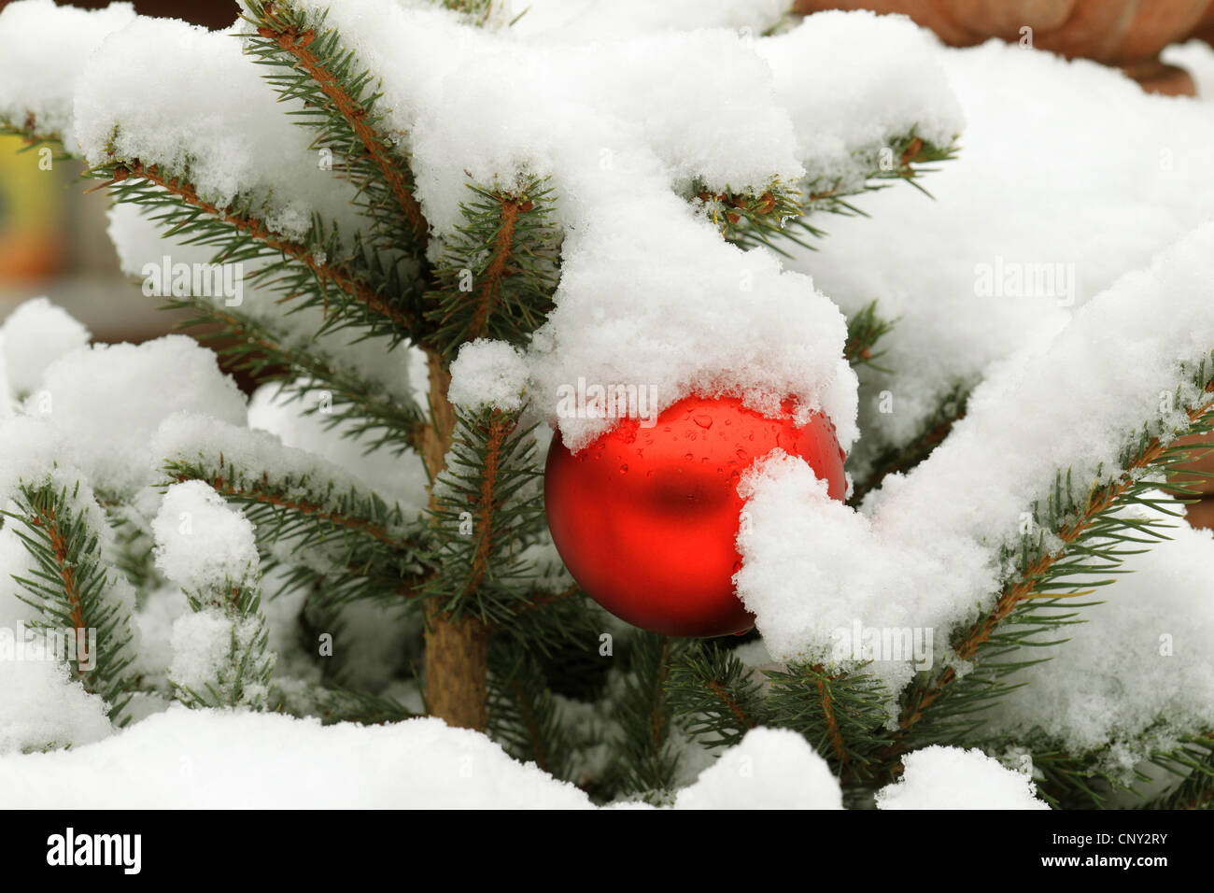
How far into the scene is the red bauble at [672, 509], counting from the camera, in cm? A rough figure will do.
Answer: 31 centimeters
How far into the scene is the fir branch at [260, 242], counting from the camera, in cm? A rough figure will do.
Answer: 34 centimeters
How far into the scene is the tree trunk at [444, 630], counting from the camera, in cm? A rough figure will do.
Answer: 38 centimeters
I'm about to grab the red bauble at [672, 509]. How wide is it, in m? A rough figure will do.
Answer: 0.06 meters
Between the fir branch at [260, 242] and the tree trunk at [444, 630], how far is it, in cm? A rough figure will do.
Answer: 11 centimeters
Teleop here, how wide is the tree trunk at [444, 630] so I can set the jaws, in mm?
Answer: 14 millimeters
